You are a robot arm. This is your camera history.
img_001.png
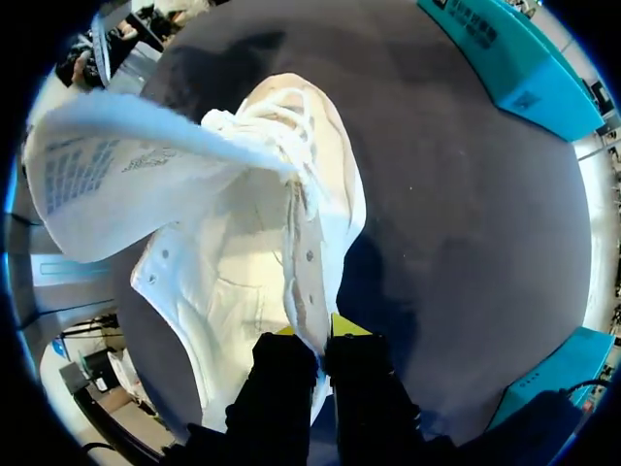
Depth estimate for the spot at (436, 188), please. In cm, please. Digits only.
16.9
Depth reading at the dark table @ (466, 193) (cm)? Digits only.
16.5
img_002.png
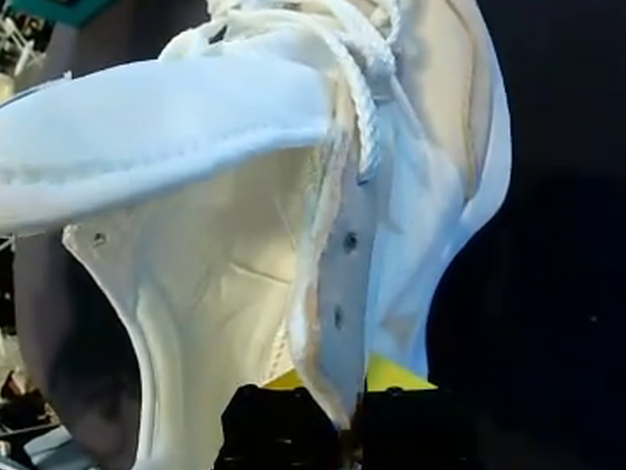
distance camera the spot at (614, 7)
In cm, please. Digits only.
10.5
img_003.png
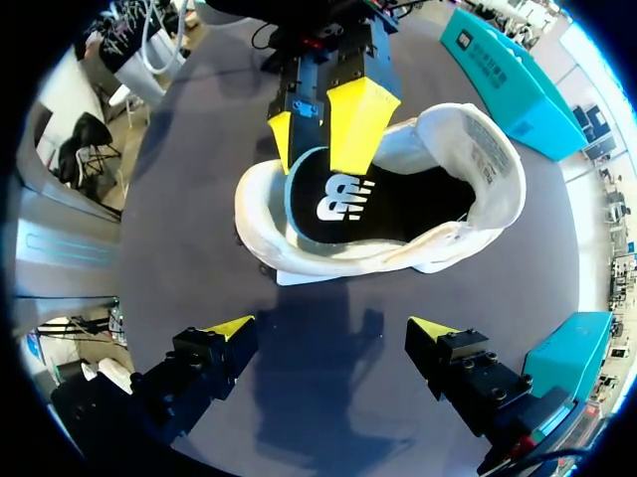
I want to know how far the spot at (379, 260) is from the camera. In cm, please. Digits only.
11.9
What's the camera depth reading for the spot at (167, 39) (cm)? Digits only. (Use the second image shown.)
28.0
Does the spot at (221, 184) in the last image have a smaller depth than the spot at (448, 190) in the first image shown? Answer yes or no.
no
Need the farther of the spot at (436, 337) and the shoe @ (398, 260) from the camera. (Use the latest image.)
shoe @ (398, 260)
